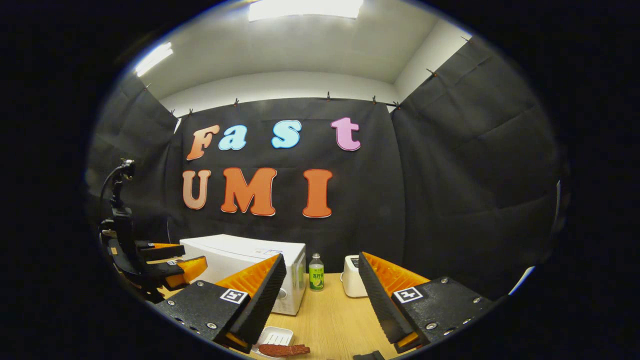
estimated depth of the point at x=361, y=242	31 inches
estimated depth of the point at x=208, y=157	34 inches
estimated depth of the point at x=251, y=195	32 inches
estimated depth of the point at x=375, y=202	33 inches
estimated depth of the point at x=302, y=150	35 inches
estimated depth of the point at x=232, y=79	60 inches
